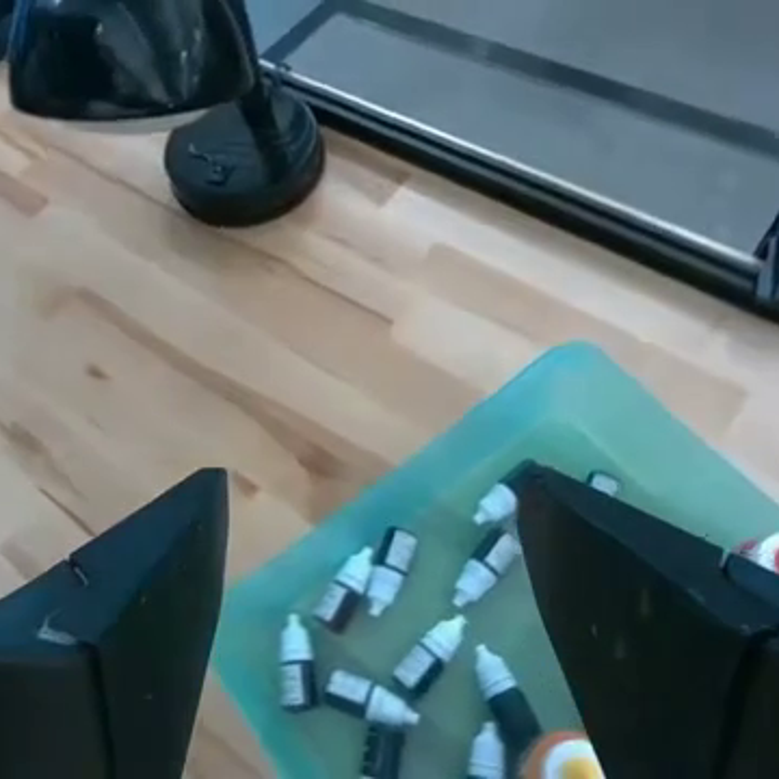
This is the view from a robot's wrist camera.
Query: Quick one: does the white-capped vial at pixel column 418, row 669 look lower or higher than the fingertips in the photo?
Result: Lower.
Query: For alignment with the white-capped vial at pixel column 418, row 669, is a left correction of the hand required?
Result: No.
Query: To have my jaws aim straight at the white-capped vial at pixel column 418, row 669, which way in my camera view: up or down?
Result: down
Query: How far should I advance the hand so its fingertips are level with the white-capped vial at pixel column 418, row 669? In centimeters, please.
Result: 19.7
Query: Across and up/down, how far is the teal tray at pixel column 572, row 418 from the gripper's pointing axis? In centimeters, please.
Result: right: 14.2; down: 11.4
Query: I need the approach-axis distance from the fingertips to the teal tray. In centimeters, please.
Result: 29.9
